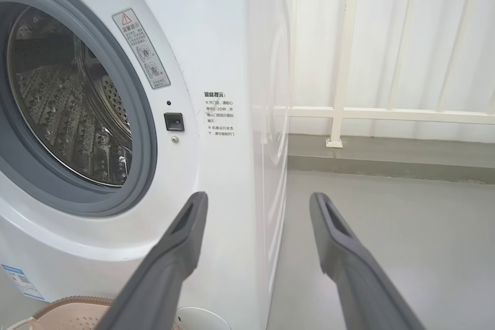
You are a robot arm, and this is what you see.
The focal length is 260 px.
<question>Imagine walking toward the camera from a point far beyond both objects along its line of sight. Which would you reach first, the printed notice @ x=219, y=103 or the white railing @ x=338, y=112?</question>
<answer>the white railing</answer>
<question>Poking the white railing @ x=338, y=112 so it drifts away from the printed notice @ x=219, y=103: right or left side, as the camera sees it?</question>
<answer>left</answer>
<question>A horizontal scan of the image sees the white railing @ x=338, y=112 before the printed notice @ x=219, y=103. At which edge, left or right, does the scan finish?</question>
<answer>left</answer>
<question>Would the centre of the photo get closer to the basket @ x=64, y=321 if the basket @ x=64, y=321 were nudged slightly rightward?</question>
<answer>yes</answer>
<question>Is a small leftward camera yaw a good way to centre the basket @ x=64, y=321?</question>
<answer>yes</answer>
